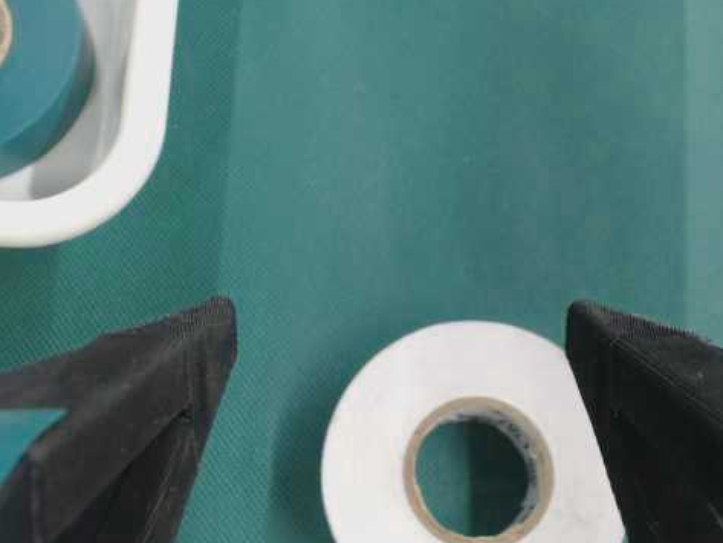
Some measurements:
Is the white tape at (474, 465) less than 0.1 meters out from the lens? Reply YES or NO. NO.
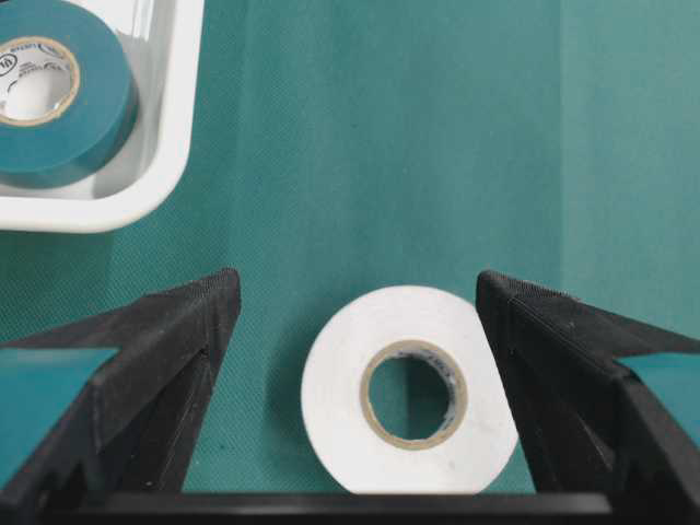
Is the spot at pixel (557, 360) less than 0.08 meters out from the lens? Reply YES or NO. NO.
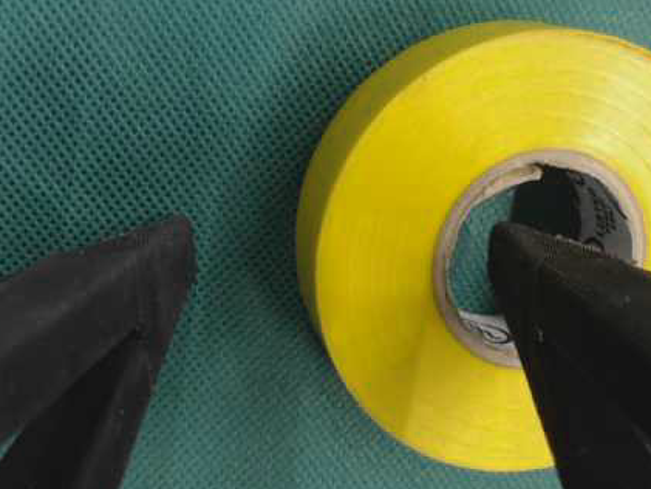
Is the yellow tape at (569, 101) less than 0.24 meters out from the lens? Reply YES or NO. YES.
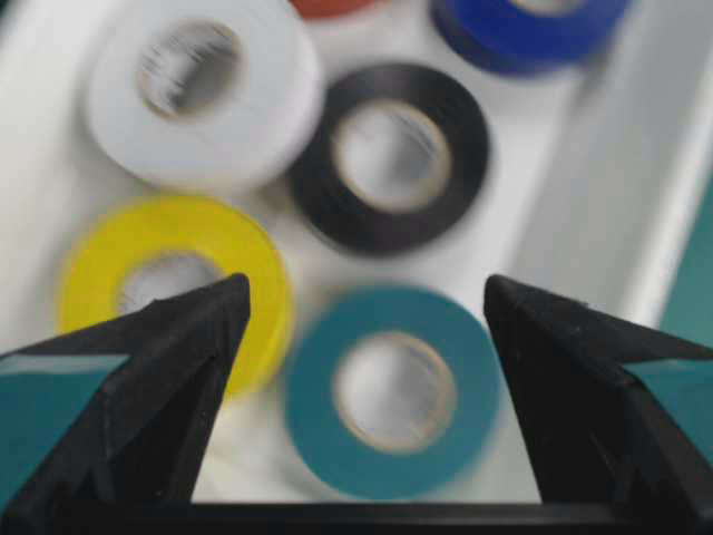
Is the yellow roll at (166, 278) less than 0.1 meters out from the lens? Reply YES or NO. NO.
